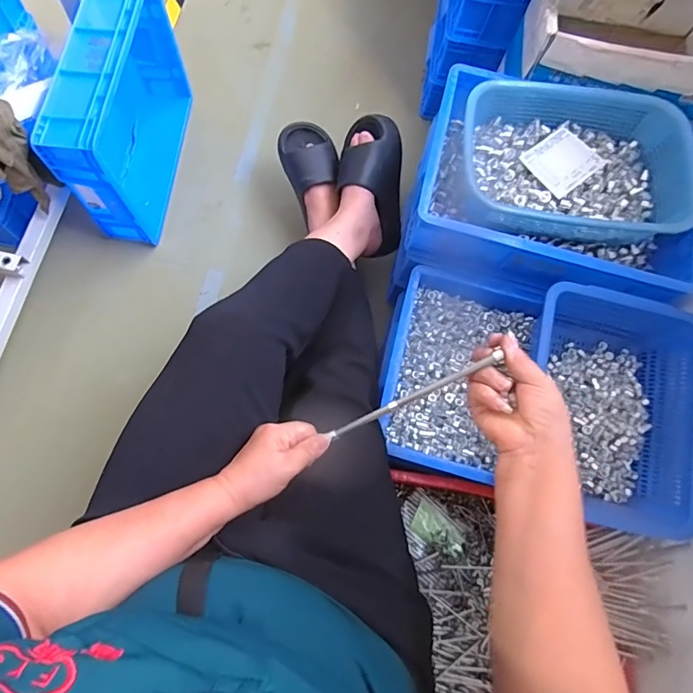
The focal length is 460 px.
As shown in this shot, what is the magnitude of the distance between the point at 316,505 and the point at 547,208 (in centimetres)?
55.4

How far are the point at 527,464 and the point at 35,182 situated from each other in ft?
2.650

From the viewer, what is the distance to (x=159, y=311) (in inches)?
39.35

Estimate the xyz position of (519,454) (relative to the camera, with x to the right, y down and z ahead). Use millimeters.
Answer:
(153, 97, 432)

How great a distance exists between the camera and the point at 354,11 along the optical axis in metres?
1.181

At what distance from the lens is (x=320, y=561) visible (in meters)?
0.474

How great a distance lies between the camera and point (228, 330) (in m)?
0.557

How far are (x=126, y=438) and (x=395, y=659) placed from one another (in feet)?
1.150

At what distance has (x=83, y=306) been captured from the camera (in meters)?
0.923

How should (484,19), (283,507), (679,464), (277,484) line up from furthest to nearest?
1. (484,19)
2. (679,464)
3. (283,507)
4. (277,484)

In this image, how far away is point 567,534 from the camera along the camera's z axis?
39.6cm

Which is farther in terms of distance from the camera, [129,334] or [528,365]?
[129,334]

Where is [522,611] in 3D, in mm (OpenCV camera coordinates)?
(131, 201, 367)

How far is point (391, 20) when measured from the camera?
1194 millimetres

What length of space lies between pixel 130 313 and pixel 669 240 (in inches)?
40.09

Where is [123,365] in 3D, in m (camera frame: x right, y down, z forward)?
(-0.500, 0.042, 0.970)

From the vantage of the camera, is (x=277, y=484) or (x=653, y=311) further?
(x=653, y=311)

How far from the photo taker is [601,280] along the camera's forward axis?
0.709 metres

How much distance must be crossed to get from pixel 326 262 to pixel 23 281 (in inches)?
21.09

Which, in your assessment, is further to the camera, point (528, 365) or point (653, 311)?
point (653, 311)

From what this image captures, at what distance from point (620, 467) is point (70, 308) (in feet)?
3.386

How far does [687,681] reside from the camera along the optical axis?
24.59 inches

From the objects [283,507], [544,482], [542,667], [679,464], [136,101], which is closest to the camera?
[542,667]
